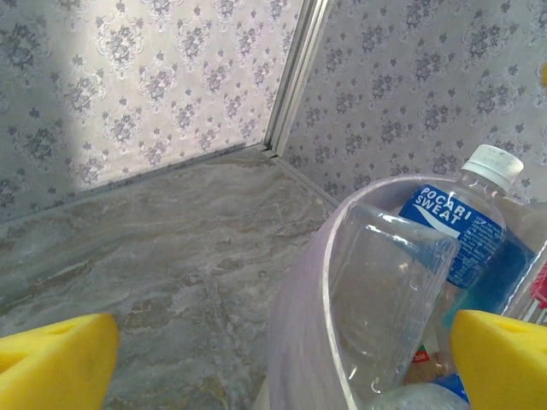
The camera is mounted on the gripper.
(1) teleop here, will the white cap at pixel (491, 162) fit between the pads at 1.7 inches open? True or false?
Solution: true
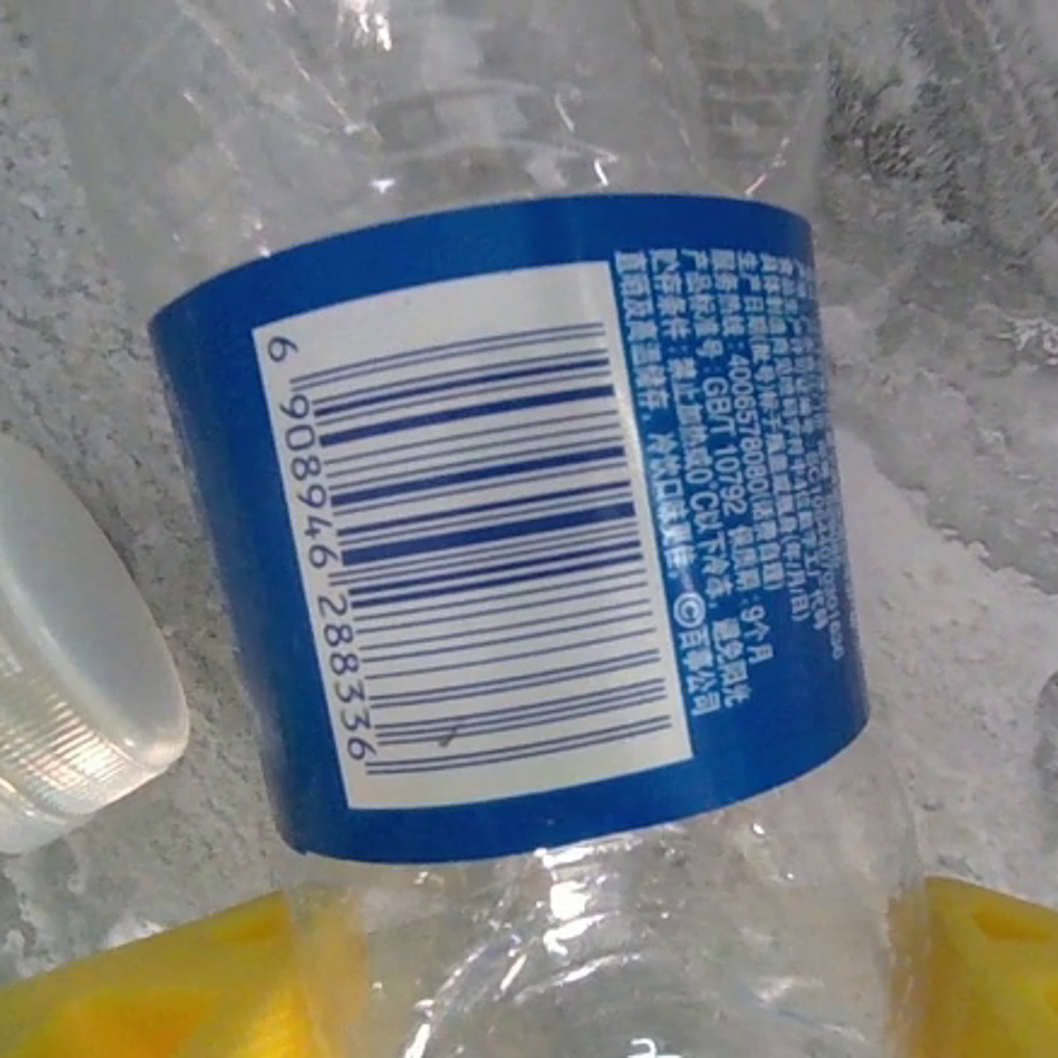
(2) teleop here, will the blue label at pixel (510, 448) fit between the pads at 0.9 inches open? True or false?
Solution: false
